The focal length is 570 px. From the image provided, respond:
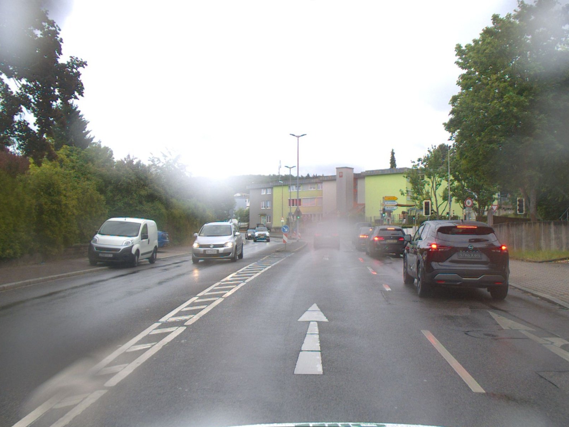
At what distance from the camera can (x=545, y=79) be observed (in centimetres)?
3197

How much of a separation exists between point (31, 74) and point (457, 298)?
14019 millimetres

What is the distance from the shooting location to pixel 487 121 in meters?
31.5

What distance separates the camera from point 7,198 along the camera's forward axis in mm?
18300

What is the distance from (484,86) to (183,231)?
74.3 feet

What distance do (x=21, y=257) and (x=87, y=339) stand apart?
44.2 feet

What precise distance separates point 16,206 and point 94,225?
838cm

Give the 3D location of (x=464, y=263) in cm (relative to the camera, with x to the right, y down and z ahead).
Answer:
(355, 93, 1120)

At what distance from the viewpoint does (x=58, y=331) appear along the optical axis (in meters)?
8.22

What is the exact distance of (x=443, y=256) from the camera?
11.3m

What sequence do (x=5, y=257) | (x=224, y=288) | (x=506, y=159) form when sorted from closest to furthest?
1. (x=224, y=288)
2. (x=5, y=257)
3. (x=506, y=159)

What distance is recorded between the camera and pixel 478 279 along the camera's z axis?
36.6 feet

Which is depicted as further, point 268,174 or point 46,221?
point 268,174

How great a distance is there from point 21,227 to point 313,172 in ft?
55.3

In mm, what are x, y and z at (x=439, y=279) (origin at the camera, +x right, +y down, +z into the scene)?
(3069, 1239, 11230)

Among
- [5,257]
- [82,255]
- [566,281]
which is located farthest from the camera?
[82,255]

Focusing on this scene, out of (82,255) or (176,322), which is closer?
(176,322)

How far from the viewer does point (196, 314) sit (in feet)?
29.8

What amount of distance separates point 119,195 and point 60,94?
16.4m

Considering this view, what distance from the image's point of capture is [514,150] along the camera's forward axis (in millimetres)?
29077

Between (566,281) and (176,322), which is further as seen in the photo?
(566,281)

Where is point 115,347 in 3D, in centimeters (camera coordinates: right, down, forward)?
(-197, 149, 682)

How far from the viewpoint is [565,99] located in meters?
29.1
